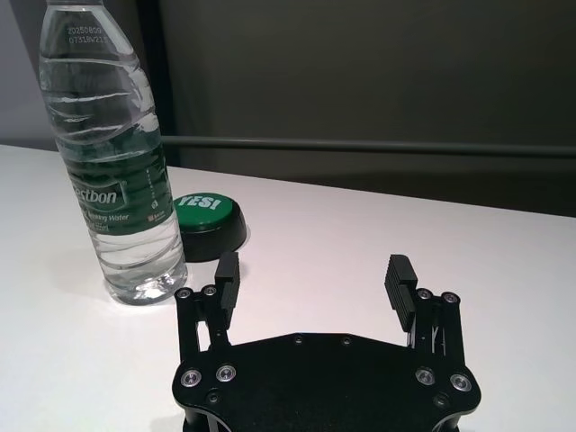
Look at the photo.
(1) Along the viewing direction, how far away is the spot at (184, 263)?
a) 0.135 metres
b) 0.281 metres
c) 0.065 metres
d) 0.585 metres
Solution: b
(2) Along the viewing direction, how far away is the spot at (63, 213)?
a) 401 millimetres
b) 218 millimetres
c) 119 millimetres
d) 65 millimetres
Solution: a
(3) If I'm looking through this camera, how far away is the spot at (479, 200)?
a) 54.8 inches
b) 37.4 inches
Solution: b
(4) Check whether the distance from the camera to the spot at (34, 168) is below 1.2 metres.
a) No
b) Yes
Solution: b
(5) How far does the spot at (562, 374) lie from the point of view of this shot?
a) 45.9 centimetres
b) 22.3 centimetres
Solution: b
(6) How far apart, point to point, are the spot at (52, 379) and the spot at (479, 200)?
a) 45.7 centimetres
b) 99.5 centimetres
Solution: b
